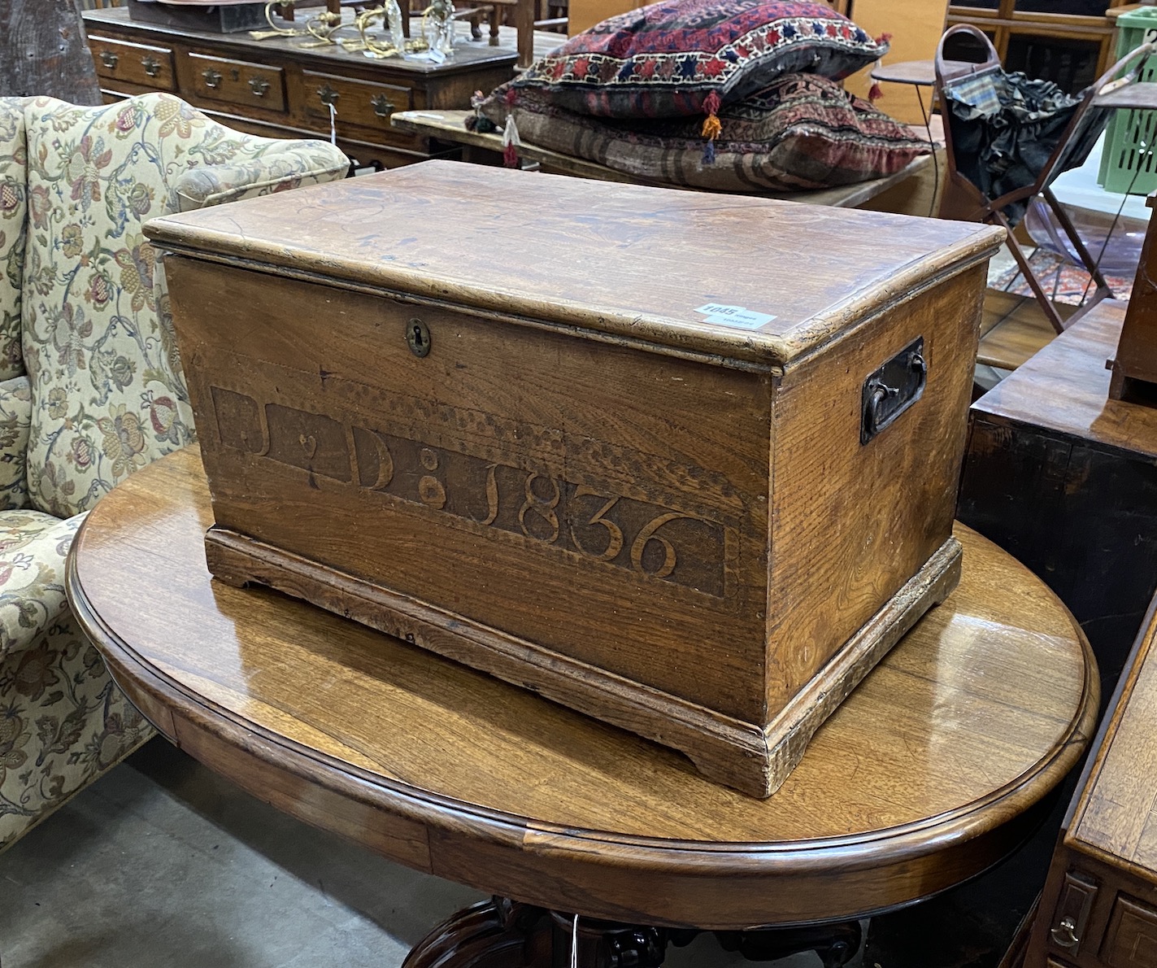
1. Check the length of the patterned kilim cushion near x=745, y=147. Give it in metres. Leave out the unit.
0.78
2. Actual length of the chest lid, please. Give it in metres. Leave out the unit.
0.79
